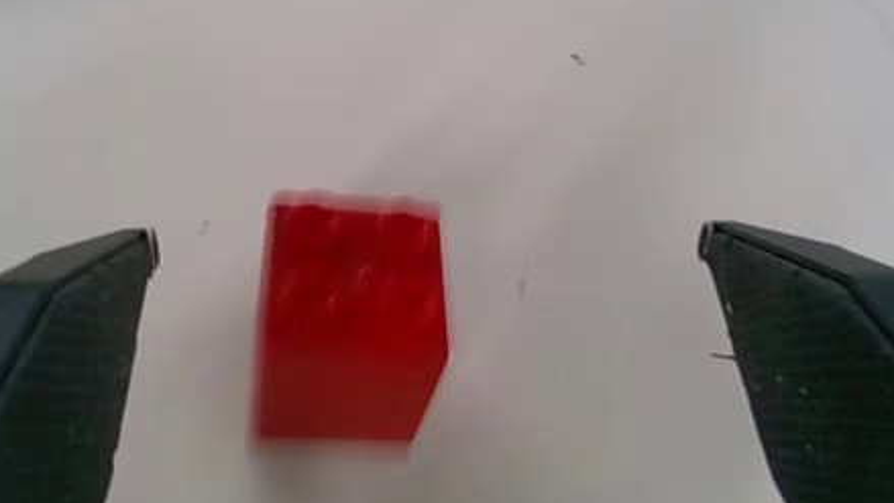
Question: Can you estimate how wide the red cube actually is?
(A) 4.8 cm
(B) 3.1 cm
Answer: (B)

